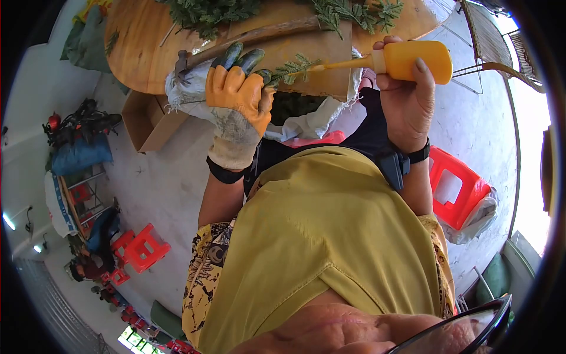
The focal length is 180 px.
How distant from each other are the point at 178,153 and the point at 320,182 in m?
1.383

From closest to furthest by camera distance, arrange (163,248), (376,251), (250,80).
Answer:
1. (376,251)
2. (250,80)
3. (163,248)

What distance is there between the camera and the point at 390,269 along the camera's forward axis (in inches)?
6.01

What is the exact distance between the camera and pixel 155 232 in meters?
1.665

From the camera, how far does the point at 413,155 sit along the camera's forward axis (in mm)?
203

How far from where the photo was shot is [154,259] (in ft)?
5.170

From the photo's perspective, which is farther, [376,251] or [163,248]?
[163,248]

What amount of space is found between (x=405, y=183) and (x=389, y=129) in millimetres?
84

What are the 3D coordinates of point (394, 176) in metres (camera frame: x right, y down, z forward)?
(0.164, 0.007, 0.217)

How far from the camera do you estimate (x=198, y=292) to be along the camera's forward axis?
18.4 centimetres

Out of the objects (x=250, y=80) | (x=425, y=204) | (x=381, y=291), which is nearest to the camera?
(x=381, y=291)

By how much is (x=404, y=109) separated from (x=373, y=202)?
134 mm

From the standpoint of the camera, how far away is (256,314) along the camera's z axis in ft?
0.486

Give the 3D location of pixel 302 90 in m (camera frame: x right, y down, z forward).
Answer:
(0.041, -0.131, 0.272)

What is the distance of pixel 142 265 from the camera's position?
1.325 meters

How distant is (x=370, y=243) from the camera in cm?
18.3

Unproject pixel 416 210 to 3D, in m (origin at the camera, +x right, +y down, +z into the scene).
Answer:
(0.235, 0.066, 0.235)

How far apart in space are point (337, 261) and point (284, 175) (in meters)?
0.190

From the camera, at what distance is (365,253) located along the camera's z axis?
0.174 m

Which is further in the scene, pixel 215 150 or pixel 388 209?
pixel 215 150

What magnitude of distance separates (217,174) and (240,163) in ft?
0.157

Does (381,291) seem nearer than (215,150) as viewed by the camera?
Yes

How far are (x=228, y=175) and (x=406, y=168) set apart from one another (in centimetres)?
27.0
